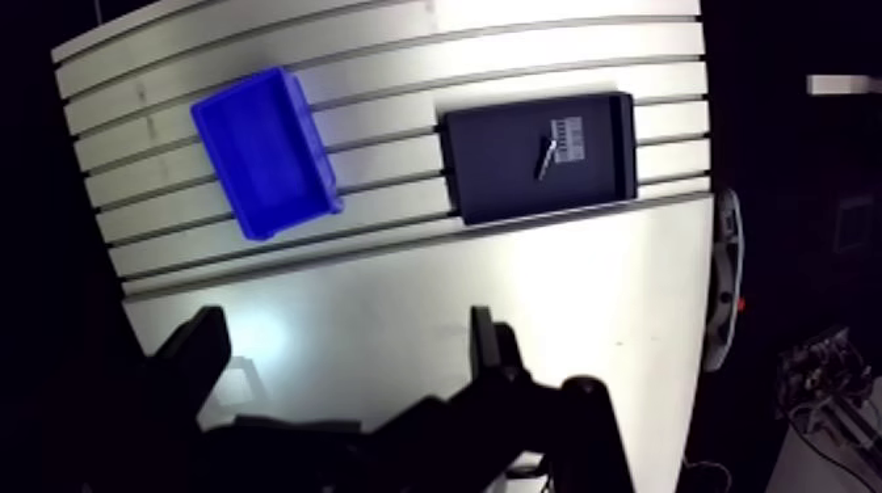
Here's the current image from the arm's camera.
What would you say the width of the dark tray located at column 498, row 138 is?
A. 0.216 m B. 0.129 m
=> B
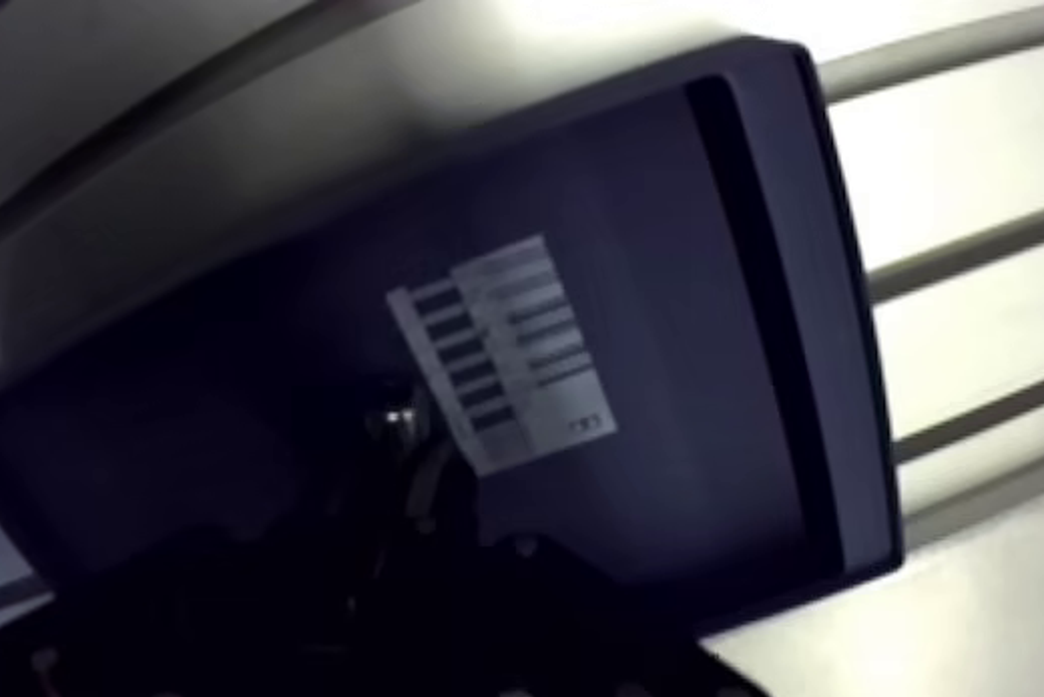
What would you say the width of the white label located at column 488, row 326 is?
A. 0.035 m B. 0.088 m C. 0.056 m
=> A
